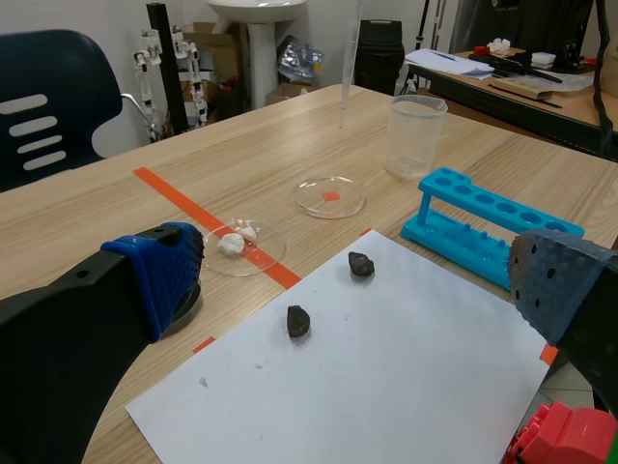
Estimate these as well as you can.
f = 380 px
Q1. What is the depth value of the surface at [421, 166] in cm? No need to be exact.
A1. 54 centimeters.

Q2. Is the surface at [106, 72] more remote from the camera than the surface at [224, 408]?
A2. Yes.

Q3. Depth reading at the surface at [476, 254] in cm? No need to be exact.
A3. 40 centimeters.

Q4. Camera distance of the surface at [351, 342] in cm? No need to be exact.
A4. 32 centimeters.

